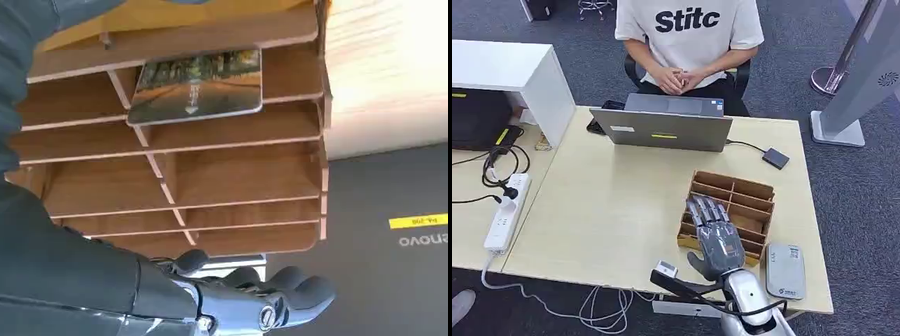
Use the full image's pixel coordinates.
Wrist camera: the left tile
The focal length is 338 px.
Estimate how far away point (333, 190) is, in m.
0.422
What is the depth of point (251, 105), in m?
0.125
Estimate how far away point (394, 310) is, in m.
0.319
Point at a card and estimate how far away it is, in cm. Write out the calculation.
Position in the image: (195, 85)
Edges: (133, 94), (262, 78)
Size in the image = sqrt((262 - 133)**2 + (94 - 78)**2) = 130 px
True size ~ 5.4 cm
Distance = focal length * true size / size in the image = 338 * 5.4 / 130 = 14.0 cm
